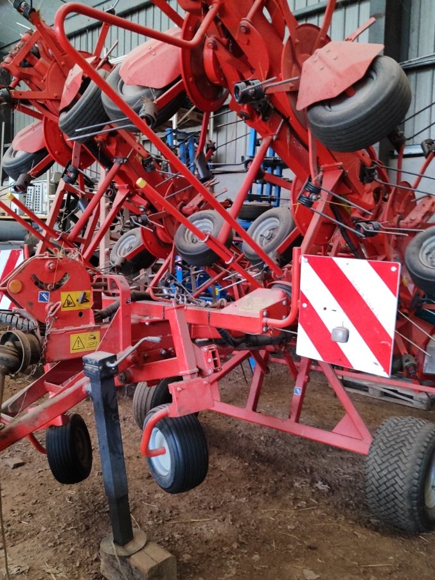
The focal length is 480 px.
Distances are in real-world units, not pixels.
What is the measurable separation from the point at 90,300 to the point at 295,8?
6826 millimetres

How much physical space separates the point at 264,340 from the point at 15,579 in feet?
5.00

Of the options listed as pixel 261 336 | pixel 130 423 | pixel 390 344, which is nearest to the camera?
pixel 390 344

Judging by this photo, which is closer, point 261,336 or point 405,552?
point 405,552

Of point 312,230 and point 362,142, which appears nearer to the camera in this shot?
point 362,142

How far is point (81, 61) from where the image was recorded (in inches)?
70.9

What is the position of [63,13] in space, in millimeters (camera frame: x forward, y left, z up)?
(1552, 511, 915)

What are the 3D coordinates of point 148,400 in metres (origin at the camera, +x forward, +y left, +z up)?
(3.30, 0.47, -0.76)

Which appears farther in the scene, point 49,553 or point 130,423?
point 130,423

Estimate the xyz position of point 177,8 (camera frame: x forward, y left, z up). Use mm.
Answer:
(9174, 791, 5495)

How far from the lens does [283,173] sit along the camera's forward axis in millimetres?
7537

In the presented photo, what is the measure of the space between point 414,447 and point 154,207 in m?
2.94

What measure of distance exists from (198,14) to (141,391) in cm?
237

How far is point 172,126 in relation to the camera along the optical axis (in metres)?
7.19

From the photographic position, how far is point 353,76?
2228 mm

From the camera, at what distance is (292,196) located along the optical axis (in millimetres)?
3165

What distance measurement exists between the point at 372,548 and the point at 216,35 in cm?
268

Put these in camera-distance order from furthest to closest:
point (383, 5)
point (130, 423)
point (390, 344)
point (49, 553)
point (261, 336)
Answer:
point (383, 5) > point (130, 423) > point (261, 336) > point (49, 553) > point (390, 344)

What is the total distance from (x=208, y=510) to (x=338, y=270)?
143 cm

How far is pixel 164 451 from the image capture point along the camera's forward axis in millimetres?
1997

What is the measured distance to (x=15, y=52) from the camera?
3941mm

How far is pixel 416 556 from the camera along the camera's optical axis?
2.15 m

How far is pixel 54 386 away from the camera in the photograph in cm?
223
